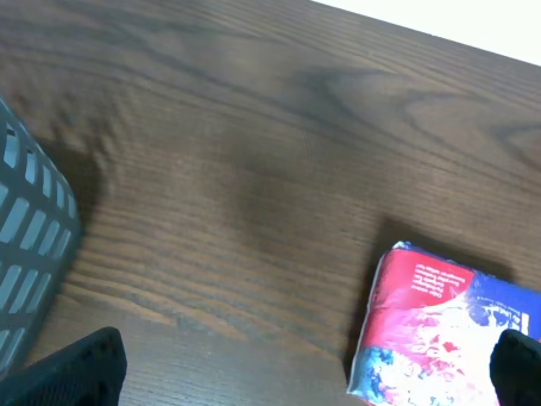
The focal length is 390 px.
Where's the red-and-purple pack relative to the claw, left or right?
right
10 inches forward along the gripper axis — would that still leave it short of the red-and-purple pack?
No.
